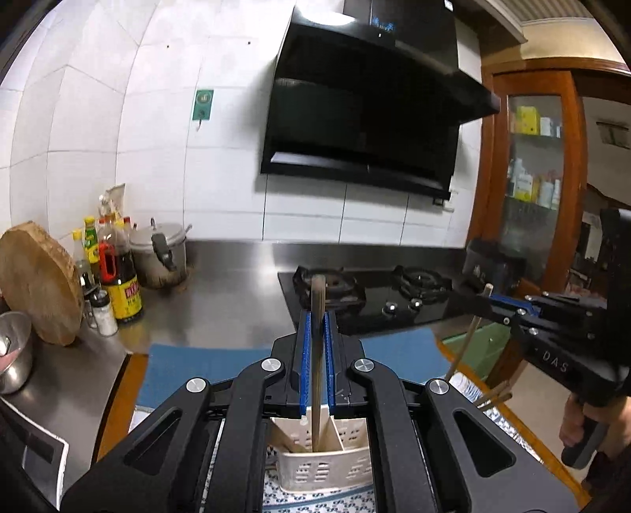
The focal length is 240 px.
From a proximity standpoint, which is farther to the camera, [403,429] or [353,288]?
[353,288]

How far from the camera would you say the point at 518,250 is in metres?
1.000

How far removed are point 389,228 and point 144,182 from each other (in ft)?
3.570

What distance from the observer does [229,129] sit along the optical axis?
0.781 metres

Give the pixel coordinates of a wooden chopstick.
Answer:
(316,379)

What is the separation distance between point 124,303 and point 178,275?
0.859 feet

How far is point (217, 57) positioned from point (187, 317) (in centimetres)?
94.8

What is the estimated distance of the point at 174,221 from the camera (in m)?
0.832

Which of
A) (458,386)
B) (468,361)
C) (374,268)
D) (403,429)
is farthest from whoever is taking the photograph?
(374,268)

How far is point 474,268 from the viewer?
3.193ft

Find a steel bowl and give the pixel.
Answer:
(13,351)

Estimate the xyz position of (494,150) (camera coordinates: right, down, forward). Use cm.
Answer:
(102.2, -60.7, 104.0)

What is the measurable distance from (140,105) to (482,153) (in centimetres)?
174.0

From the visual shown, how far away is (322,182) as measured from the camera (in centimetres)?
95.2

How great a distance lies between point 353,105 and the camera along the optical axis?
2.599ft

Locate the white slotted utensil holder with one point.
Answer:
[327, 469]

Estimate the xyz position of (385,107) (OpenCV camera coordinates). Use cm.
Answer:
(27.0, -59.2, 82.0)

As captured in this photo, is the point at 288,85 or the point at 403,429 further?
the point at 288,85

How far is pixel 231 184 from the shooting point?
0.855 metres

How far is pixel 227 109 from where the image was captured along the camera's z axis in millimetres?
750
